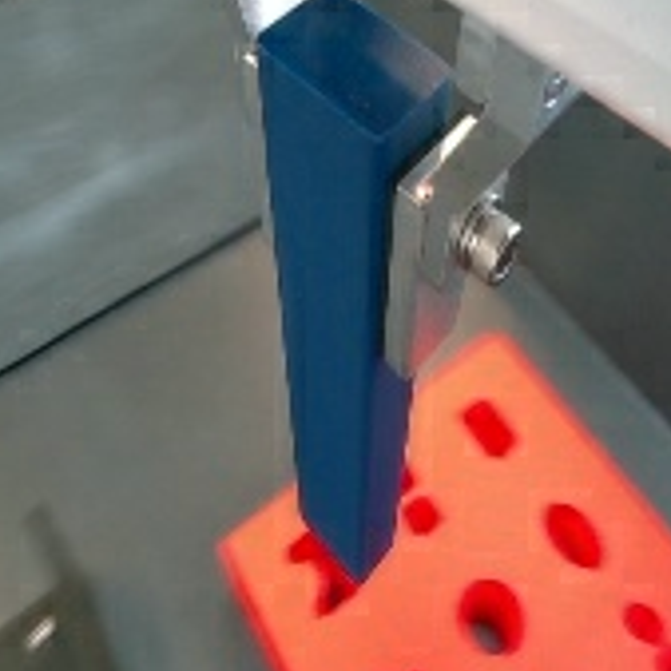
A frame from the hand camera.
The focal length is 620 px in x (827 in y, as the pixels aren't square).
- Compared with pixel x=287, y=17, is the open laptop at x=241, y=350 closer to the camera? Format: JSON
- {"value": null}
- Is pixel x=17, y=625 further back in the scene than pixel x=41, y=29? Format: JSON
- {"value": false}
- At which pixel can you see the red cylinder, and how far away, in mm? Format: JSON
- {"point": null, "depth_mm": null}
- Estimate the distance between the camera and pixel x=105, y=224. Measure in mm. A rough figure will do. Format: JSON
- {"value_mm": 544}
